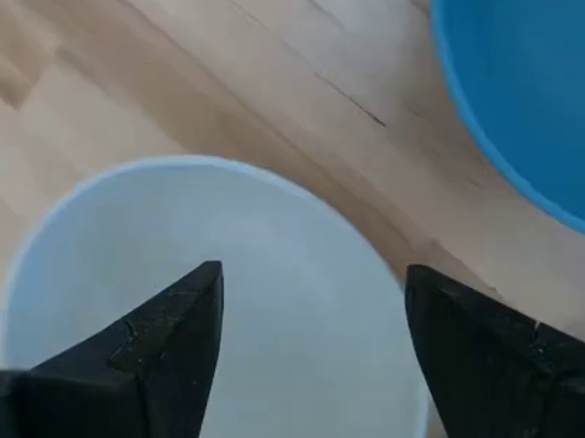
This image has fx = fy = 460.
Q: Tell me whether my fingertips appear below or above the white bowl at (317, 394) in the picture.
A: In the picture, the fingertips are above the white bowl at (317, 394).
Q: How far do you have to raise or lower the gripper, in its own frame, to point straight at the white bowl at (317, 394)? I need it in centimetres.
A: Should be 8.8 cm down.
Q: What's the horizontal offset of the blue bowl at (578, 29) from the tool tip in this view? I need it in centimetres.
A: 10.2 cm to the right.
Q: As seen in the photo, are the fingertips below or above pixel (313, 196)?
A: The fingertips appear below pixel (313, 196) in the photo.
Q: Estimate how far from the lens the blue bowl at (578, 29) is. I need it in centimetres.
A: About 16.9 cm.
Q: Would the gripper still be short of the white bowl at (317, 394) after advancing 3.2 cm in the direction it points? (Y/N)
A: Y
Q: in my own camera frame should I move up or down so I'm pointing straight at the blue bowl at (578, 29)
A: Up in the wrist-cam view.
